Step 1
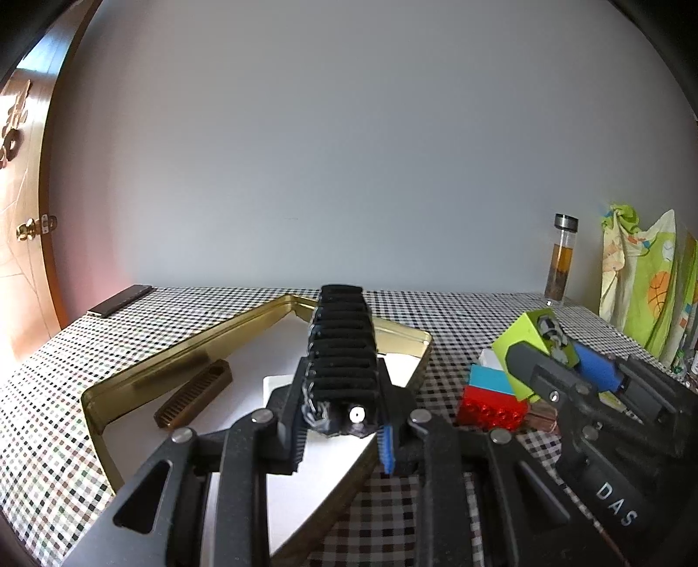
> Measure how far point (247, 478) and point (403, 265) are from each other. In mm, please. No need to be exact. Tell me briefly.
Estimated: 487 mm.
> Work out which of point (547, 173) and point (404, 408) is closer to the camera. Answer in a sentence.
The nearer one is point (404, 408).
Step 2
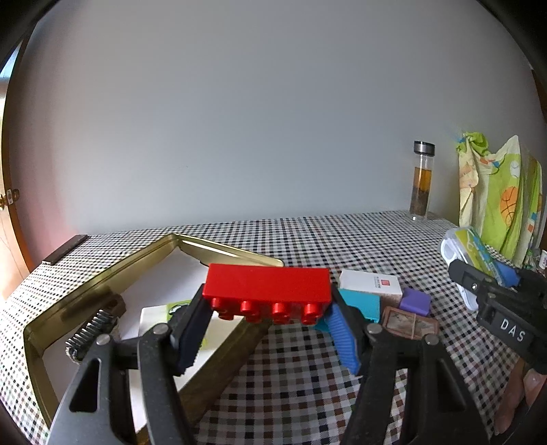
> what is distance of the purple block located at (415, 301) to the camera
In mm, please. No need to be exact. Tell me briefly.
181 mm, roughly.
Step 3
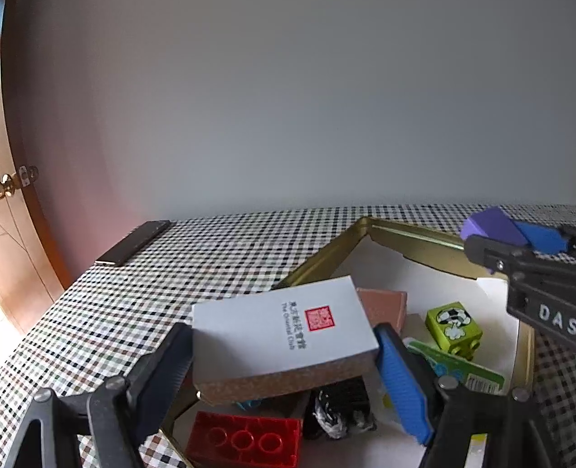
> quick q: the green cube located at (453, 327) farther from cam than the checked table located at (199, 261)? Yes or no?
no
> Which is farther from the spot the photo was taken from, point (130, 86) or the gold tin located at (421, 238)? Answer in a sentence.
That would be point (130, 86).
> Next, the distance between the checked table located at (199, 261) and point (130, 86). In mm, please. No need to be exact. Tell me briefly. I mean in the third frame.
Looks like 391 mm.
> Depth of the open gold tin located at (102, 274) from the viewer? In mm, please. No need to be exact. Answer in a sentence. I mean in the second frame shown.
I'd say 194 mm.
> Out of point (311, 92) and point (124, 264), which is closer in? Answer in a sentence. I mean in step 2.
Point (124, 264) is closest.
